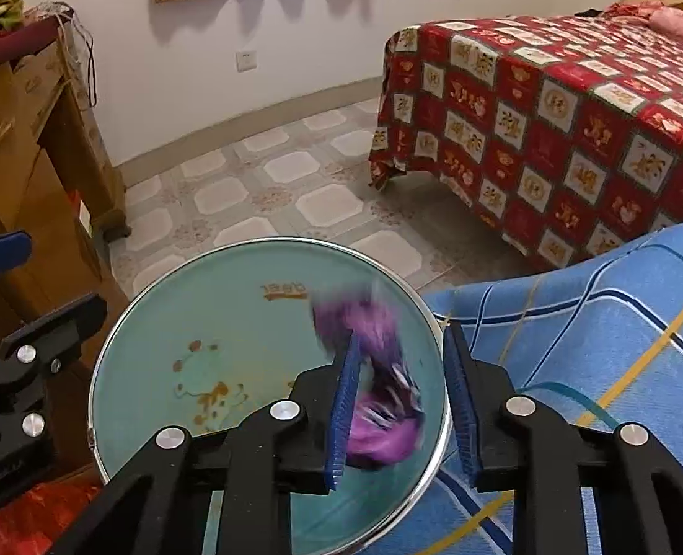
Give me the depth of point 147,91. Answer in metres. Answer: 1.277 m
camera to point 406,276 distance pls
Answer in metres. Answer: 1.031 m
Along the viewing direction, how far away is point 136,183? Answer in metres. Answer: 1.497 m
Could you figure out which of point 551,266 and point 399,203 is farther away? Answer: point 399,203
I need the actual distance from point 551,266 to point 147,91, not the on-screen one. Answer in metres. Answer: 1.544 m
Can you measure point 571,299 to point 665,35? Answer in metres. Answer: 1.960 m
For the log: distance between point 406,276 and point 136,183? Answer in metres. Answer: 1.255 m
